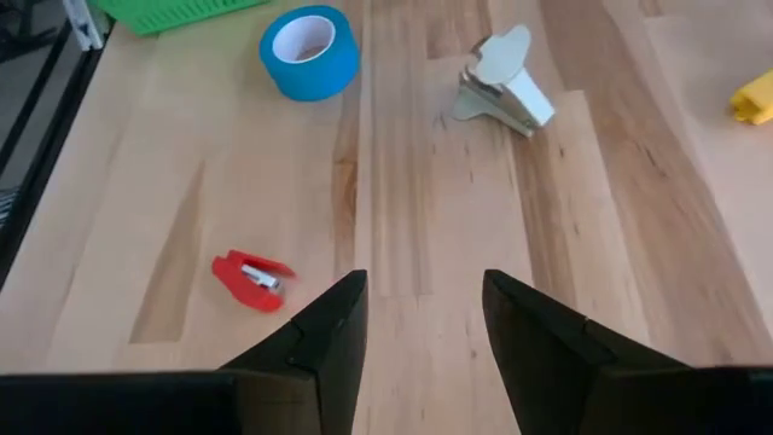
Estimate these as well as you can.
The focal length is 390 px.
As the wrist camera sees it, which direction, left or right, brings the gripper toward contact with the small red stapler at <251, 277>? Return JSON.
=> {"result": "left"}
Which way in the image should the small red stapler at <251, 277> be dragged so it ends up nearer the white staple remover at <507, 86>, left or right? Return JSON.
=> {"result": "right"}
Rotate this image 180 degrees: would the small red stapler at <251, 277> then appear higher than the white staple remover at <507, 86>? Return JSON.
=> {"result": "yes"}
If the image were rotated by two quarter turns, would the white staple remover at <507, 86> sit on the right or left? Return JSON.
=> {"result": "left"}
